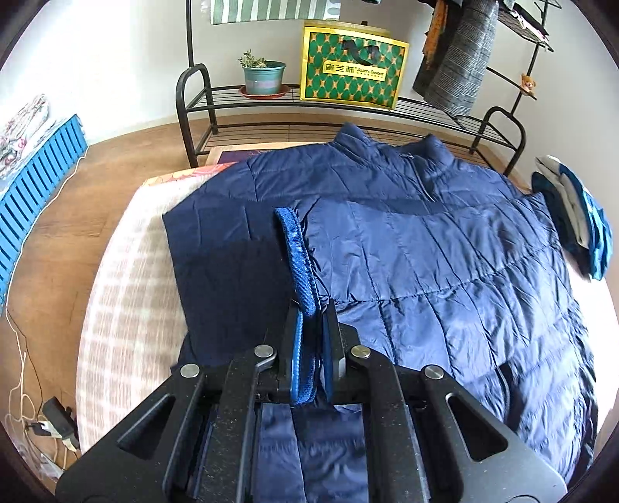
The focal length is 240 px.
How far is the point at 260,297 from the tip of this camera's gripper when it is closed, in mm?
83

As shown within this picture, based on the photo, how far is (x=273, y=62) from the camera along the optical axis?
27.56 inches

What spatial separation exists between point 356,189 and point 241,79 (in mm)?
1079

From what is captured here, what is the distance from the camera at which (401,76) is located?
60.9 centimetres

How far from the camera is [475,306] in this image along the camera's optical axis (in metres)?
0.196

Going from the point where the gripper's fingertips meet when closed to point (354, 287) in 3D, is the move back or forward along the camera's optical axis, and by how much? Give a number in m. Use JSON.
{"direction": "forward", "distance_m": 0.063}

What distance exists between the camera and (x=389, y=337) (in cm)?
17.0

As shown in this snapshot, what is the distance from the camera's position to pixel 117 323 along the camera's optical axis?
211mm

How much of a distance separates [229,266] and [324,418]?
0.160 meters

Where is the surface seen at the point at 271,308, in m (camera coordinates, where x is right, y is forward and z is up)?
(-0.032, 0.197, -0.053)

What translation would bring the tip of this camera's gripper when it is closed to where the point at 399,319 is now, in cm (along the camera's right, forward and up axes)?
(7.7, 5.3, -2.7)

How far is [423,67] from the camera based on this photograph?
0.615 m

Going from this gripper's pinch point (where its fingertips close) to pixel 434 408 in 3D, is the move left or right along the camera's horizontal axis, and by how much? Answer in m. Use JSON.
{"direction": "right", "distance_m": 0.037}

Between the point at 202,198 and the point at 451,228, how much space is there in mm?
316

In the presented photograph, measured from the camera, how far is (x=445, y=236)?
9.62 inches

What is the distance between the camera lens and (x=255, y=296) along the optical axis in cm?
20.3

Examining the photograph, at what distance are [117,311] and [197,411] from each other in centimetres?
26.8

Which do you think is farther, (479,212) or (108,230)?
(108,230)

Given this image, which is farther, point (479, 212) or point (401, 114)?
point (401, 114)

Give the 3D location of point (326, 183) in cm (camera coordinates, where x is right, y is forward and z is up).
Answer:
(2.3, 29.8, 8.0)

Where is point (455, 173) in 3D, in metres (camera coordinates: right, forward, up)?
(0.252, 0.337, 0.123)

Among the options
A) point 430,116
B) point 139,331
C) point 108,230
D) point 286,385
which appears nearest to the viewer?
point 286,385

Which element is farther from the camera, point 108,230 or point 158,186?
point 108,230

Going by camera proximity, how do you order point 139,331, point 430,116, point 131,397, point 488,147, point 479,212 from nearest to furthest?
1. point 131,397
2. point 139,331
3. point 479,212
4. point 430,116
5. point 488,147

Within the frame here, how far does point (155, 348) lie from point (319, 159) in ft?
1.066

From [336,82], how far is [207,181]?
0.608 metres

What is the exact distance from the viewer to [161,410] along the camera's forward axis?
48mm
